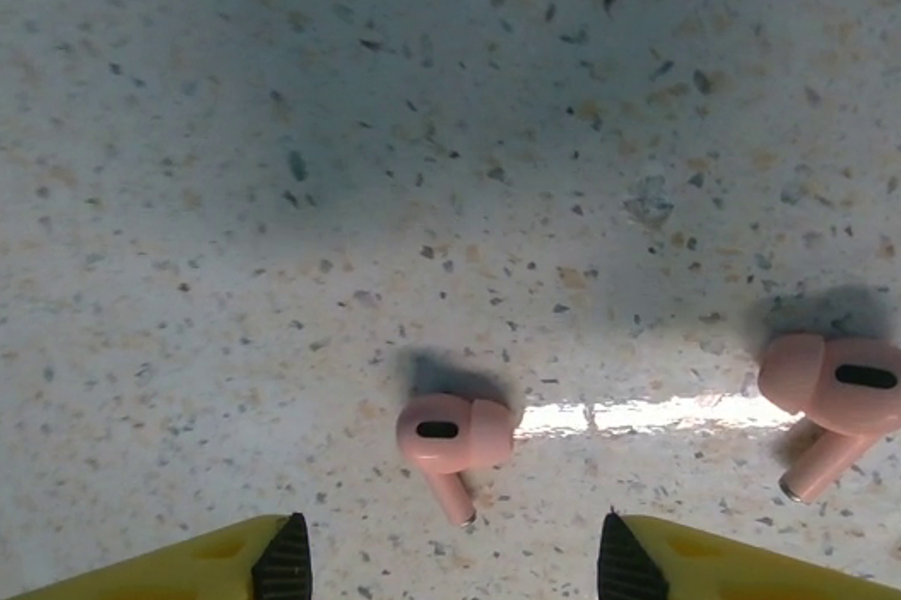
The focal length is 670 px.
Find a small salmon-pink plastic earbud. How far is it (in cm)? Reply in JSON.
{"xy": [860, 388], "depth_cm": 9.7}
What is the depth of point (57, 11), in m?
0.13
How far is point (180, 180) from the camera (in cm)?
13.5
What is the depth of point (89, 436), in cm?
17.3
